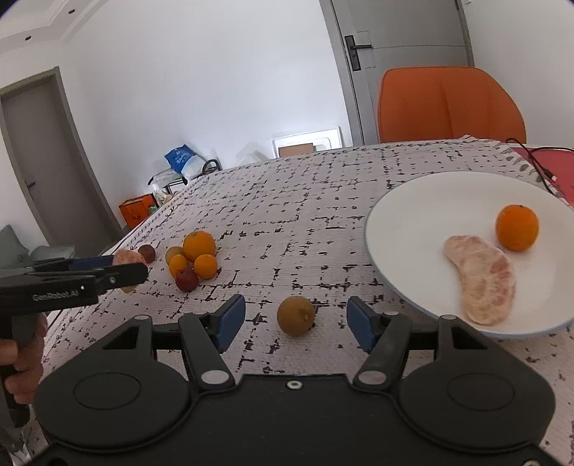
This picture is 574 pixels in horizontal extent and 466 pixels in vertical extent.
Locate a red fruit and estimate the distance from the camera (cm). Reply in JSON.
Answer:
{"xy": [186, 279], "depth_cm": 24.4}

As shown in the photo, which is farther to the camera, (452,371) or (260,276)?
(260,276)

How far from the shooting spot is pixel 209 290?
0.248 meters

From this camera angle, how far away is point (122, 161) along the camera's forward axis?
2.110 metres

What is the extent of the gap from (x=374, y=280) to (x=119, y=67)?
8.359ft

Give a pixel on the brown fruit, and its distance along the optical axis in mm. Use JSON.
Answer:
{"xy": [296, 315], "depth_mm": 172}

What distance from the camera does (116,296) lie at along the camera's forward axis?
0.268m

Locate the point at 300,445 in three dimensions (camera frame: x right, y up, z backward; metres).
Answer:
(0.001, -0.037, -0.037)

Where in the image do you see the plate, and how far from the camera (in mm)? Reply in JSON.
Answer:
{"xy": [412, 208], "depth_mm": 234}

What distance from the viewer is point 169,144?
1.951 m

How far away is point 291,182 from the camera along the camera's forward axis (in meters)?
0.415

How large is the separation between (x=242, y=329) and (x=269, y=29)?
1.778 metres

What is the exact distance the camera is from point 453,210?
230mm

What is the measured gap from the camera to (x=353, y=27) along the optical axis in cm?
120.0

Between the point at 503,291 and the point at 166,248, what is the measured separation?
0.372m

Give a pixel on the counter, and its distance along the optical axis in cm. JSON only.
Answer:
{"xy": [305, 200], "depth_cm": 34.0}

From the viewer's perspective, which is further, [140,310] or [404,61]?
[404,61]

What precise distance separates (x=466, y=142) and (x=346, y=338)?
457 mm

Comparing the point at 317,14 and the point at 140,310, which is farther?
the point at 317,14

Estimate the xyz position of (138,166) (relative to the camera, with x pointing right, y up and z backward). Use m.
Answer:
(-1.453, 0.658, -2.120)

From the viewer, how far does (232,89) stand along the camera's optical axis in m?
1.606
